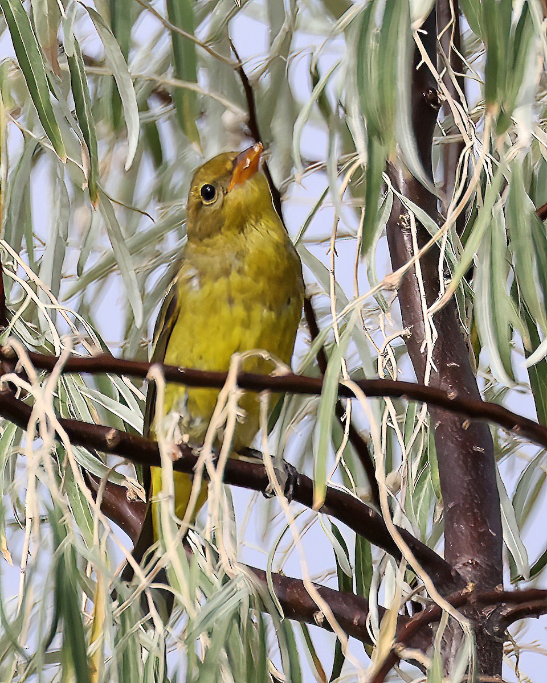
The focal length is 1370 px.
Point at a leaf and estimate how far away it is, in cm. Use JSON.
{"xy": [328, 414], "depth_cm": 40.2}
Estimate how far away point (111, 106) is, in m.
0.576
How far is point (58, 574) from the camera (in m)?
0.448
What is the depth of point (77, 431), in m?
0.416
